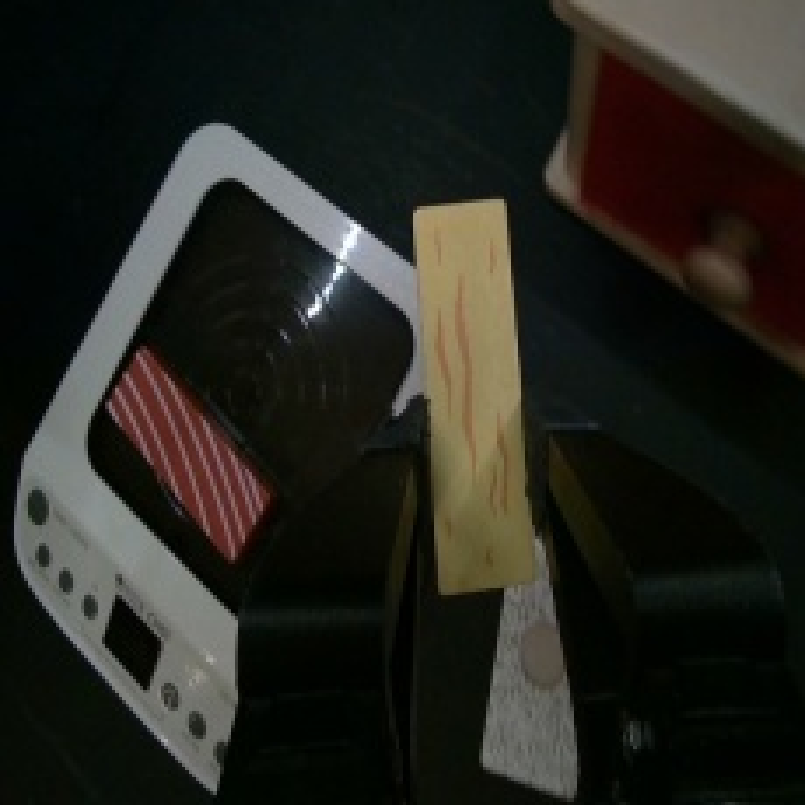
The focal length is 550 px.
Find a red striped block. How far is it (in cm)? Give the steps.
Position in the image: (190, 456)
Endpoints: (125, 375), (249, 526)
Size in pixels = sqrt((249 - 125)^2 + (526 - 375)^2) = 195 px
True size: about 7.9 cm
Distance = focal length * true size / size in pixels = 550 * 7.9 / 195 = 22.3 cm
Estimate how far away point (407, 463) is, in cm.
10.5
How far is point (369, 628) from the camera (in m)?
0.071
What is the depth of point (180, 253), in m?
0.259
